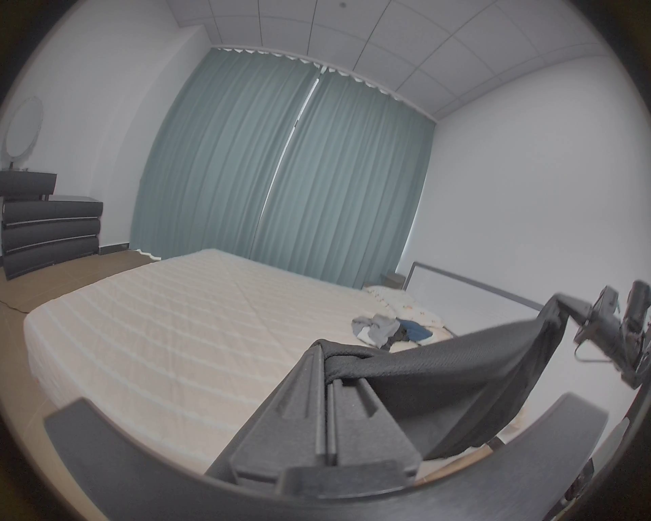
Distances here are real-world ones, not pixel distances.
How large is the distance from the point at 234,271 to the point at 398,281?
164.4 centimetres

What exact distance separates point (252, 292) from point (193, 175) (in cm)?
157.7

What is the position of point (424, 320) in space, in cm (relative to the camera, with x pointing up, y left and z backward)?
(-43.9, -73.5, -115.0)

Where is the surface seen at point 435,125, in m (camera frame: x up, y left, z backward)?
(1.914, -1.576, -1.832)

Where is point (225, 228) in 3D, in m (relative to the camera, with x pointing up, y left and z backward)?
(0.333, 1.013, -1.639)

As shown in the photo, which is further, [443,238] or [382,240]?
[382,240]

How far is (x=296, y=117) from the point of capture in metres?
1.547

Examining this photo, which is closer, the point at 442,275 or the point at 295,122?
the point at 442,275

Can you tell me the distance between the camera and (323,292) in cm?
127.9

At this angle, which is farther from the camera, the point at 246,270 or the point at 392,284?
the point at 392,284

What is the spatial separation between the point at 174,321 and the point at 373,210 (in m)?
1.937

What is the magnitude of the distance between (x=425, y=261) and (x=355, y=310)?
3.416ft

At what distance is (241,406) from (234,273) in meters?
0.875

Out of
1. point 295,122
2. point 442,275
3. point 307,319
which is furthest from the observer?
point 295,122

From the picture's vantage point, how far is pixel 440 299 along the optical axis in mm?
1304

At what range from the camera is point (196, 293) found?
638 millimetres

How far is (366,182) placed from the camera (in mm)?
1821

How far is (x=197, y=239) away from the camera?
5.245 feet

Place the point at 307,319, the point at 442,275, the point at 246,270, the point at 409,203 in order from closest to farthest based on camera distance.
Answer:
the point at 307,319
the point at 246,270
the point at 442,275
the point at 409,203

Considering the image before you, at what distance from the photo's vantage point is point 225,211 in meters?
1.606

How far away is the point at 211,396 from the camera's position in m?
0.275

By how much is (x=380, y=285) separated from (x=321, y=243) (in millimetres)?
909

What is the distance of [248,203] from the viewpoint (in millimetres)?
1638
